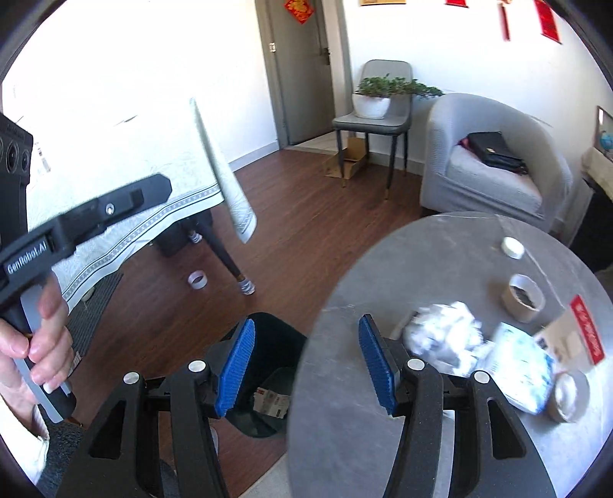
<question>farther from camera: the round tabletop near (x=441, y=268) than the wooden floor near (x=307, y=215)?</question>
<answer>No.</answer>
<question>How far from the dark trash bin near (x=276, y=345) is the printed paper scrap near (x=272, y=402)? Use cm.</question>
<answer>Around 18 centimetres.</answer>
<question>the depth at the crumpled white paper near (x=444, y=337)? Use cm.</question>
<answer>Around 12 centimetres.</answer>
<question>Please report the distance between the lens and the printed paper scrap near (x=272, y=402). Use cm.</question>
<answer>Around 57 centimetres.</answer>
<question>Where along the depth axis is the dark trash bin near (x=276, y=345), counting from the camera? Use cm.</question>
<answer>Around 58 centimetres.</answer>
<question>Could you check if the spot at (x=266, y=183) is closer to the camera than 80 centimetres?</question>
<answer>No.</answer>
